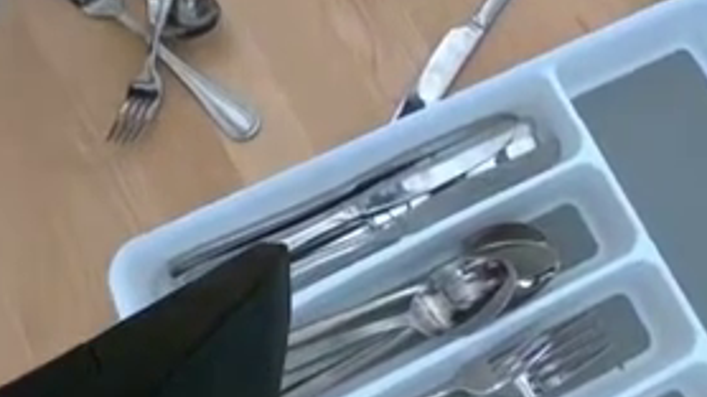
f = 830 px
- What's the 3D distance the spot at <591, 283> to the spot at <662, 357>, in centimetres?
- Just about 5.7 centimeters.
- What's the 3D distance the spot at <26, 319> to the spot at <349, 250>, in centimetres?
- Just about 18.3 centimeters.
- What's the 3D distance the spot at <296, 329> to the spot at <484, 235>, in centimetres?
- Just about 11.3 centimeters.
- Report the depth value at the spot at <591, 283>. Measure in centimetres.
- Around 43.3 centimeters.
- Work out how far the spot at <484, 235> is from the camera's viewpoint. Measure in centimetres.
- Roughly 45.2 centimeters from the viewpoint.
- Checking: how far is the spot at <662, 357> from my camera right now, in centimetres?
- Depth: 43.8 centimeters.
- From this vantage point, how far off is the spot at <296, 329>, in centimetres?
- Its depth is about 44.7 centimeters.
